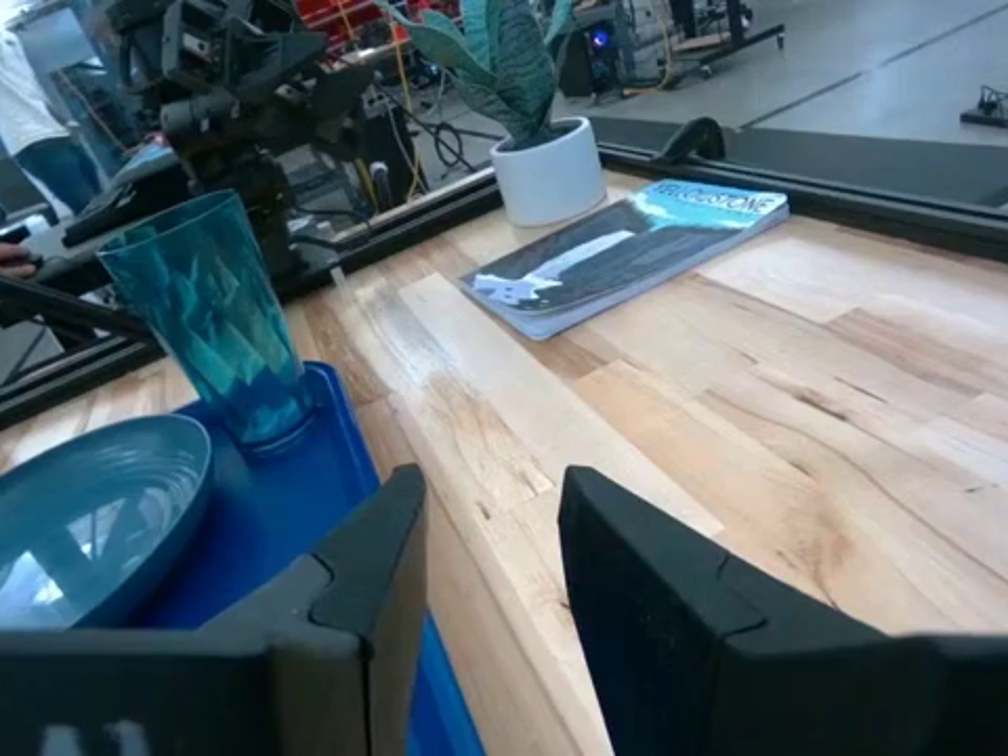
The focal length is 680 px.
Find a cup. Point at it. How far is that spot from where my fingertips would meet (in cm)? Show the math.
Where the fingertips would meet: pixel (492, 497), depth ≈ 10.9 cm
Cup: pixel (181, 261), depth ≈ 37.4 cm
Ahead = object depth - fingertip depth = 37.4 - 10.9 = 26.5 cm
Right of the fingertips ≈ -14.5 cm
Down from the fingertips ≈ -8.5 cm
Distance = sqrt(ahead^2 + right^2 + down^2) = sqrt(26.5^2 + (-14.5)^2 + (-8.5)^2) = 31.4 cm
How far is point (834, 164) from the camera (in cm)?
259.5
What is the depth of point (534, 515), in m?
0.32
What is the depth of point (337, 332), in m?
0.60
